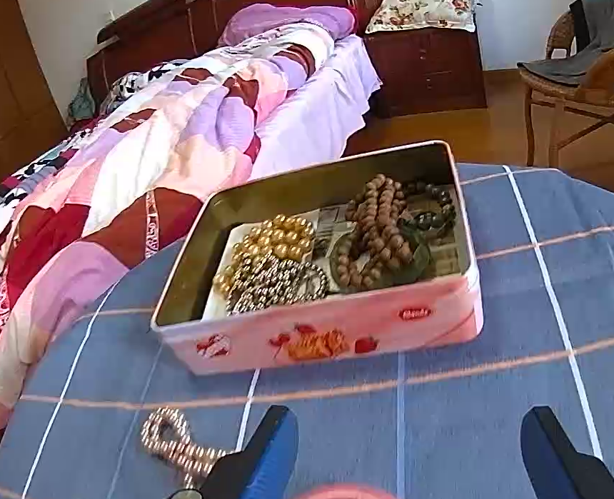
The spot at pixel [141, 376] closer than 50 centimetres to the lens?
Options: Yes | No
Yes
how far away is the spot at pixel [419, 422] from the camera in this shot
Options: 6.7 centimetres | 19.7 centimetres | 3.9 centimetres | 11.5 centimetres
19.7 centimetres
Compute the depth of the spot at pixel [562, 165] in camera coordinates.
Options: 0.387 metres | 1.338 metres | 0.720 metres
1.338 metres
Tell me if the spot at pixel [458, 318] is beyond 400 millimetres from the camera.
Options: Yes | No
No
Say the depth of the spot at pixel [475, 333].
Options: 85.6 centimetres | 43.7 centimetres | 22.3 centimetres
22.3 centimetres
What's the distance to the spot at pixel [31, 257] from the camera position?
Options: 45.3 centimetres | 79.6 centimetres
79.6 centimetres
